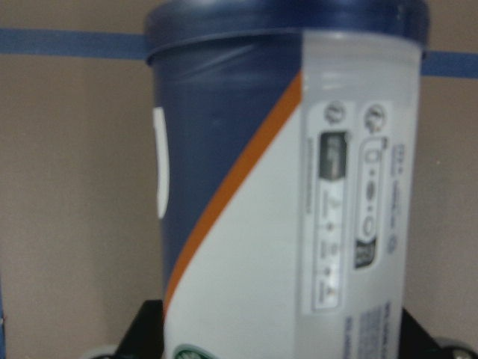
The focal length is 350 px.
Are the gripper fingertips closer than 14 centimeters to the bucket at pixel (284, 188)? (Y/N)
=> Y
